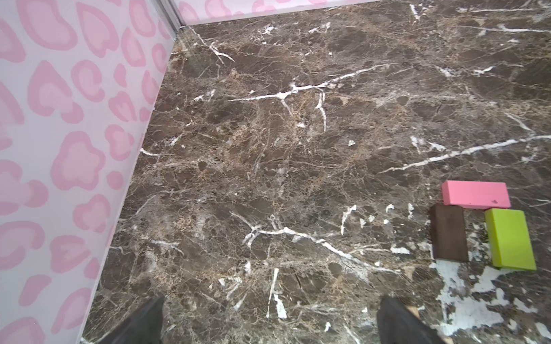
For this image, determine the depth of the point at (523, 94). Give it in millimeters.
about 327 millimeters
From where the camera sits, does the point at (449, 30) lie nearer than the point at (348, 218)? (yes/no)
no
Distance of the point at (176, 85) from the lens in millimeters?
about 460 millimeters
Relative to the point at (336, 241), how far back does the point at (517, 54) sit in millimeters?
about 56 millimeters
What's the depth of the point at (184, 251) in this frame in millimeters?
about 326 millimeters
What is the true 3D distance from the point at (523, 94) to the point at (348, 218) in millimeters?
about 295 millimeters
